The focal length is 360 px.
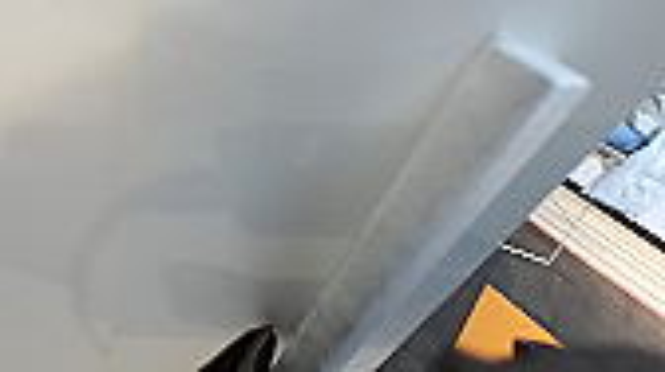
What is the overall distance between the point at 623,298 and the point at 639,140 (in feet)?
4.103

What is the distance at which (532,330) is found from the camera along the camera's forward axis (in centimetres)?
173.5

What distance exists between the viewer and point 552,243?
2.589 m

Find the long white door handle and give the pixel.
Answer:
(437, 199)

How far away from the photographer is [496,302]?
1804 mm

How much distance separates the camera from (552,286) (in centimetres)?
214.5

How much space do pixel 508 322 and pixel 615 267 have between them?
1600mm

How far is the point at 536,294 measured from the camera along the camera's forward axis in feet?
6.628

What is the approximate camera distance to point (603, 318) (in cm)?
210.8

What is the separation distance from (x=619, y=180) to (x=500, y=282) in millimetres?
822

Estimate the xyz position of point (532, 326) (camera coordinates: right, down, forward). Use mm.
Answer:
(1017, 647, 1761)

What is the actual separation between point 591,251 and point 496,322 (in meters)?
1.603

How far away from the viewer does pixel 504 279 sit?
201.3cm

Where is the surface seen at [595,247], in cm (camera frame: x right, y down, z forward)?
(207.6, 39.5, 274.1)

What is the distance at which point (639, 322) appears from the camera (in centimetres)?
225.1
